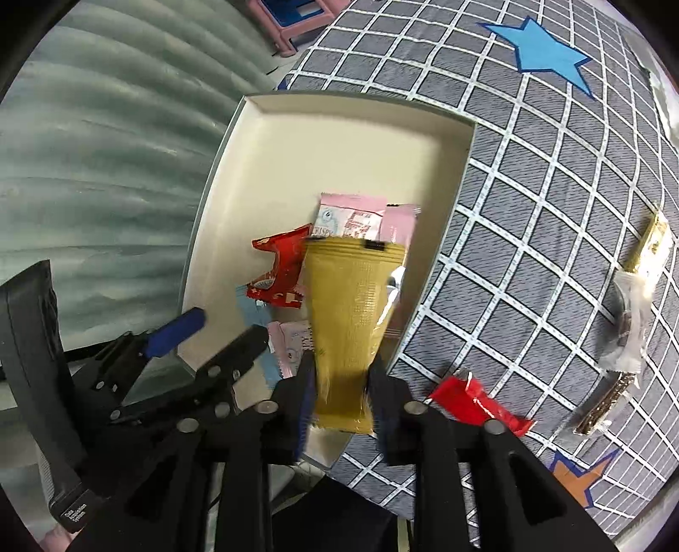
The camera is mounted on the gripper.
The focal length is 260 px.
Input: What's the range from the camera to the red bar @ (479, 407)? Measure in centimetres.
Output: 14.4 centimetres
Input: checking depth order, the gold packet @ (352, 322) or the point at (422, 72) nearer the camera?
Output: the gold packet @ (352, 322)
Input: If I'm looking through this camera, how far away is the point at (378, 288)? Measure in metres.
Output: 0.097 metres
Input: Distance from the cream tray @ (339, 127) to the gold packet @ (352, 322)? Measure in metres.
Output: 0.146 metres
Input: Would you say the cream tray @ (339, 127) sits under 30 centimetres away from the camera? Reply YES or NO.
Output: YES
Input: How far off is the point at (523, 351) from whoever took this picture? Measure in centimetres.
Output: 13.4 centimetres
